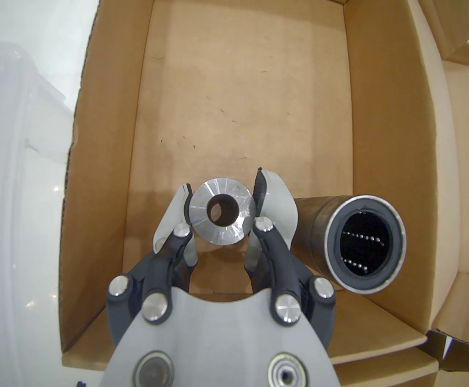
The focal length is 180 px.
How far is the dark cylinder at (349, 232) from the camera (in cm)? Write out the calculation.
Actual span ≈ 4.7 cm
Edges: (349, 196), (349, 290)
Span in pixels = 290 - 196 = 94 px
Depth = focal length · actual span / span in pixels = 180 · 4.7 / 94 = 9.0 cm
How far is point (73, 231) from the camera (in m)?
0.083
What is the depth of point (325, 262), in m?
0.085
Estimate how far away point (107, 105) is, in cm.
10.5
